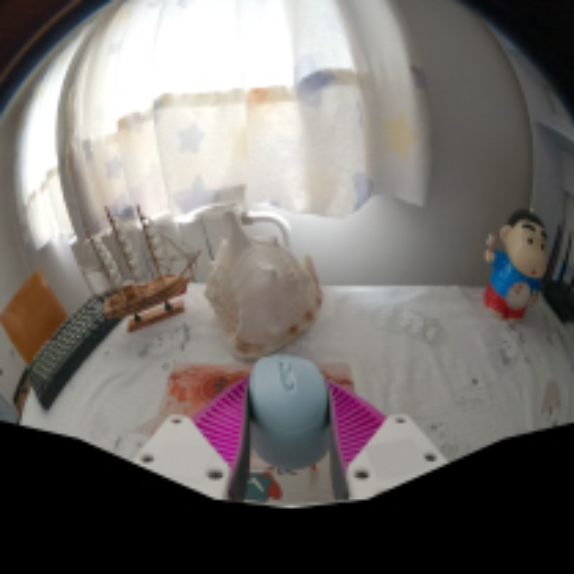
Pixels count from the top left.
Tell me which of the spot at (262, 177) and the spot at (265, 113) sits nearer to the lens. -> the spot at (265, 113)
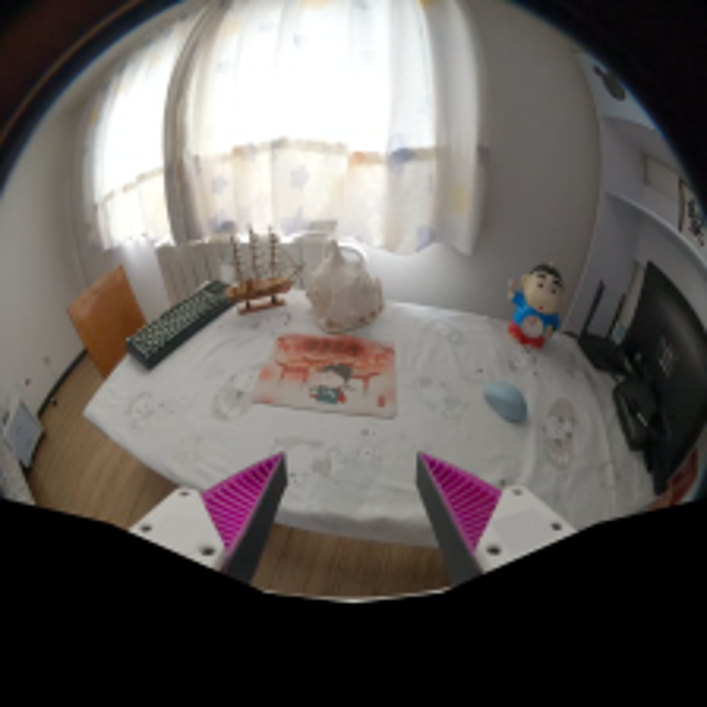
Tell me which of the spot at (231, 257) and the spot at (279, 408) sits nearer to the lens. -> the spot at (279, 408)
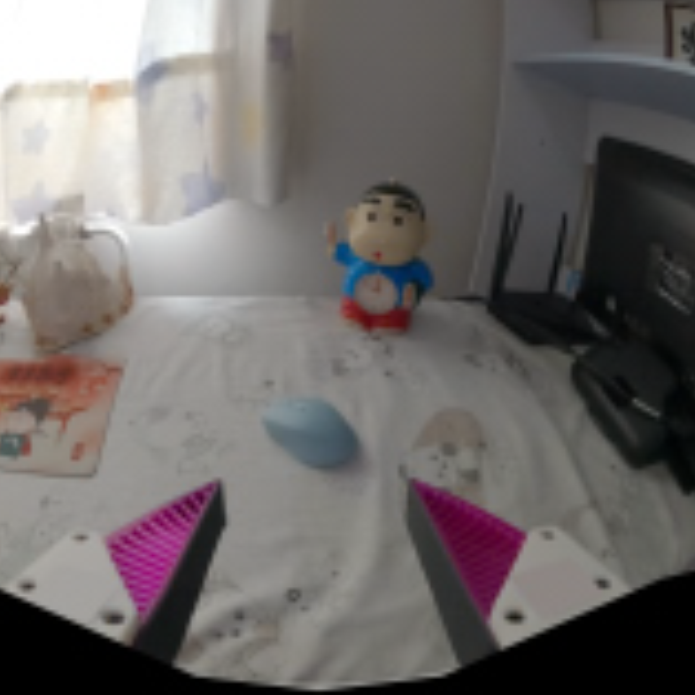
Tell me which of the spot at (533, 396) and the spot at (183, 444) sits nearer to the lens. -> the spot at (183, 444)
